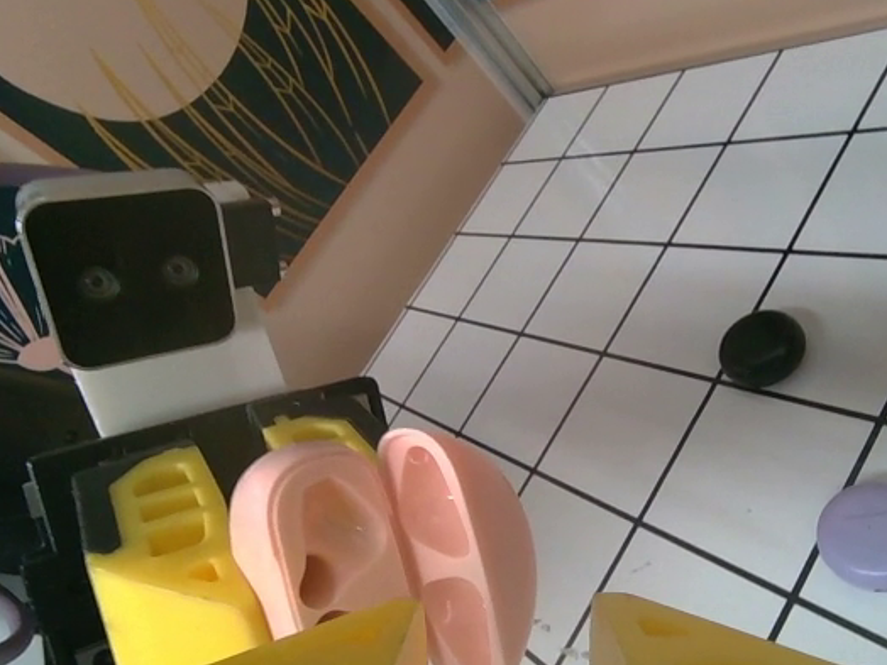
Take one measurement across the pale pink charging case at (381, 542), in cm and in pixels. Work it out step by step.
Actual span ≈ 5.2 cm
Edges: (232, 496), (535, 589)
Apparent span = √((535 - 232)² + (589 - 496)²) = 317 px
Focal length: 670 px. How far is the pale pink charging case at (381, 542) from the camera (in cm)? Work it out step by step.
Depth = focal length × actual span / apparent span = 670 × 5.2 / 317 = 11.0 cm
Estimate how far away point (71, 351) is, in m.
0.157
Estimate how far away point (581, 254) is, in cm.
57.6
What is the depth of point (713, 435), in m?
0.394
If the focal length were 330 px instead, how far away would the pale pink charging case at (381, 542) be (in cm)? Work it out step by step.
Depth = focal length × actual span / apparent span = 330 × 5.2 / 317 = 5.4 cm
